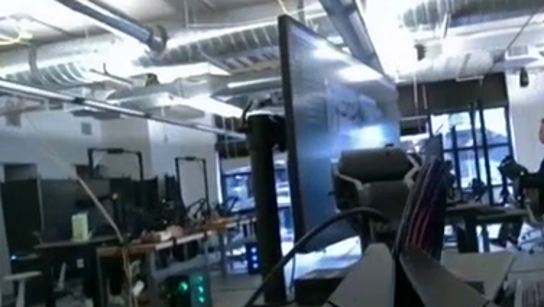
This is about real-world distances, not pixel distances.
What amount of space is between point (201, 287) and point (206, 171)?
1.521m

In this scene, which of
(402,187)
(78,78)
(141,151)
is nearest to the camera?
(402,187)

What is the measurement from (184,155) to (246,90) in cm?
106.6

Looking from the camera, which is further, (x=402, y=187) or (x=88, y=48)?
(x=88, y=48)

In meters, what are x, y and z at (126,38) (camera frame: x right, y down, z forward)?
(-1.342, -1.078, 4.727)

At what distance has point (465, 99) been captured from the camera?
513.0 centimetres

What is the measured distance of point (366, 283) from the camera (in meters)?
0.081

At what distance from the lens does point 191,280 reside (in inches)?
180.85

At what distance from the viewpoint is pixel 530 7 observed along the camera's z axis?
393.5 cm

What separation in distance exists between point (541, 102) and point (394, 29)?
2.138 metres

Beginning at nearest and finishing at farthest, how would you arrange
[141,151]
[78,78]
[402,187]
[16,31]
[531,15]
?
[402,187], [531,15], [16,31], [78,78], [141,151]

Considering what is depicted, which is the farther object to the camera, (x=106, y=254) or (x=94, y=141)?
(x=94, y=141)

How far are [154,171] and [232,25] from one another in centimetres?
209.1

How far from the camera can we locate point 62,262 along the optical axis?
13.056 ft

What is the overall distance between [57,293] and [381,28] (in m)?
3.546

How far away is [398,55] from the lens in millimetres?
4971

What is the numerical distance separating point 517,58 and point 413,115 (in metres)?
1.314

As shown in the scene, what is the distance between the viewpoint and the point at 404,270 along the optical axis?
86 millimetres

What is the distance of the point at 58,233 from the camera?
13.162 ft

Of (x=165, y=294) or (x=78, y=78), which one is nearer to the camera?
(x=165, y=294)

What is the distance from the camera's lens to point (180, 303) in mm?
4491

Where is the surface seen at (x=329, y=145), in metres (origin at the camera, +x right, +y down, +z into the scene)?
(0.115, -0.015, 0.924)

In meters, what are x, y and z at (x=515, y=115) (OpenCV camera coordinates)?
(2.750, -0.442, 4.972)
